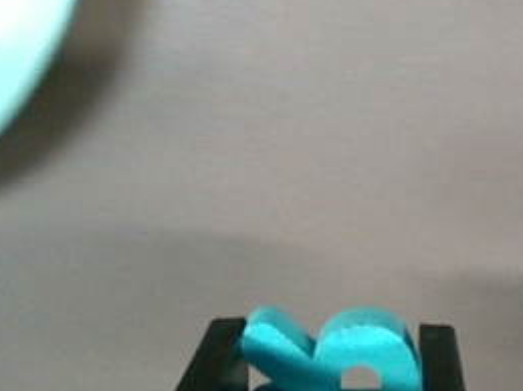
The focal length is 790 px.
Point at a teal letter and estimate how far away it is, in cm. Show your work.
Pixel: (330, 371)
Opposite edges: (267, 376), (423, 376)
Size in pixels = 423 - 267 = 156 px
Actual size ≈ 2.9 cm
Depth = focal length · actual size / size in pixels = 790 · 2.9 / 156 = 14.7 cm
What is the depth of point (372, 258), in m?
0.250
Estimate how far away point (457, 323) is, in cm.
24.9
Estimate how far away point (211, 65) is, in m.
0.251
